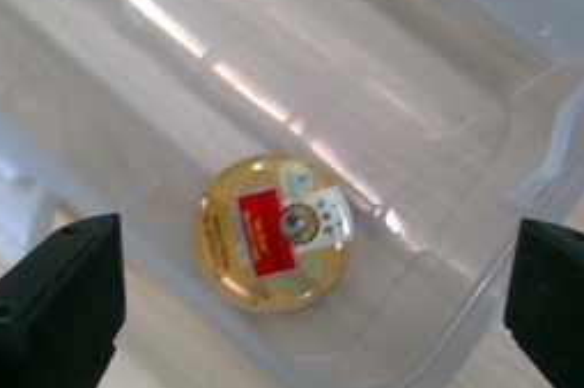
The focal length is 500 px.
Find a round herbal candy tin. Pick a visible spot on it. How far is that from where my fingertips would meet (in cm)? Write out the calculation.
Where the fingertips would meet: at (305, 233), depth ≈ 11.2 cm
Round herbal candy tin: at (274, 212), depth ≈ 21.9 cm
Ahead = object depth − fingertip depth = 21.9 − 11.2 = 10.7 cm
Right of the fingertips ≈ -0.5 cm
Down from the fingertips ≈ -0.3 cm
Straight-line distance = √(ahead² + right² + down²) = √(10.7² + (-0.5)² + (-0.3)²) = 10.7 cm
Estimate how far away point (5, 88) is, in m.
0.256
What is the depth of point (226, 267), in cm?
21.4
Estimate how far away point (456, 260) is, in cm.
24.6
